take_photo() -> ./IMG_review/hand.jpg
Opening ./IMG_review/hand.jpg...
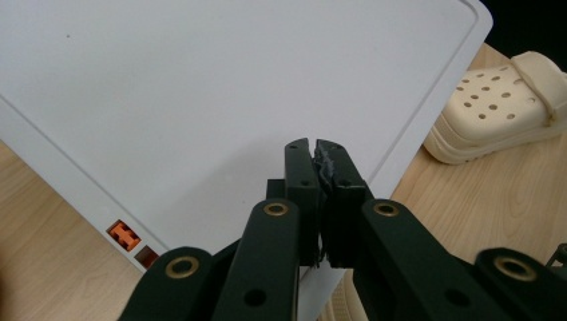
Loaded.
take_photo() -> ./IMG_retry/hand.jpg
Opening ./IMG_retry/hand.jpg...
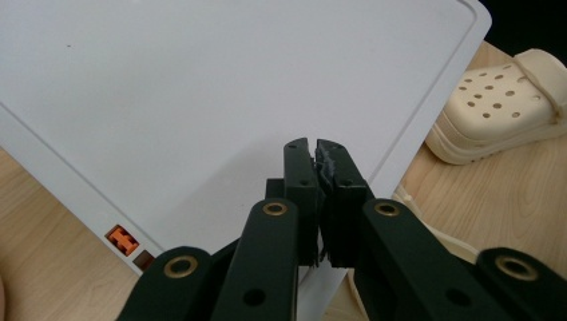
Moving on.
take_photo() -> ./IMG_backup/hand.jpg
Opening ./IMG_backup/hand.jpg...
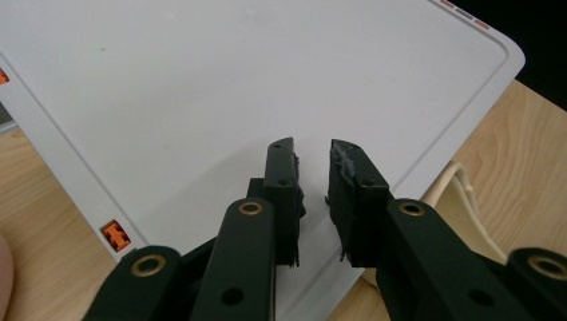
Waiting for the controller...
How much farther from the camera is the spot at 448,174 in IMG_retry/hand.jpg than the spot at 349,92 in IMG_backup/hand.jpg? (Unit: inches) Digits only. 7.6
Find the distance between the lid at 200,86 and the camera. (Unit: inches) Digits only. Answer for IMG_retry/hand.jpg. 4.9
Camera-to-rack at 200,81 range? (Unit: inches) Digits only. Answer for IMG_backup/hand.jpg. 4.7
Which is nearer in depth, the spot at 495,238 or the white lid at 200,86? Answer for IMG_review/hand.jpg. white lid at 200,86
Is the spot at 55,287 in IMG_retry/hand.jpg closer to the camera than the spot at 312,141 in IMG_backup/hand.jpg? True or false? False.
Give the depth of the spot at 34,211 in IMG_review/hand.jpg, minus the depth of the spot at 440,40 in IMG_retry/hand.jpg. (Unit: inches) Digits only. 2.8
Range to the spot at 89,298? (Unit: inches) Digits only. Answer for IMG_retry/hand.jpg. 8.8
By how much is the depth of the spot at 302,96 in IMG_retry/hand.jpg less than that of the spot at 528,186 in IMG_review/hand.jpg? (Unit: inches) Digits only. 8.9
